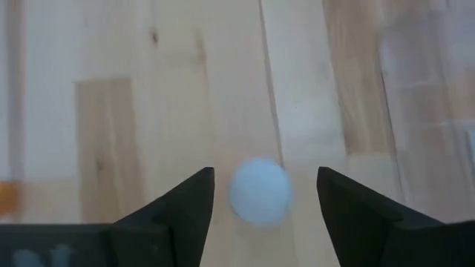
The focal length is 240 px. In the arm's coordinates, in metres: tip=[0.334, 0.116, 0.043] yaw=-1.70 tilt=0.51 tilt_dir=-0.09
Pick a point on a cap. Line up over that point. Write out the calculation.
Cap: at (260, 190)
Spot straight below the gripper: (262, 175)
Offset right in the picture ≈ -0.001 m
Offset up in the picture ≈ -0.005 m
Picture right, in the arm's axes = (cos(yaw), sin(yaw)) = (cos(-1.70), sin(-1.70)) = (-0.129, -0.992)
Picture up, in the arm's axes = (-sin(yaw), cos(yaw)) = (0.992, -0.129)
Move = offset right × picture right + offset up × picture up = -0.001 × (-0.129, -0.992) + (-0.005) × (0.992, -0.129) = (-0.005, 0.002) m
Goal = tip + move = (0.334, 0.116) + (-0.005, 0.002) = (0.329, 0.118) m
Distance to move = √((-0.005)² + 0.002²) = 0.005 m
Already lined up (within 0.02 m)? 0.005 < 0.02, so yes
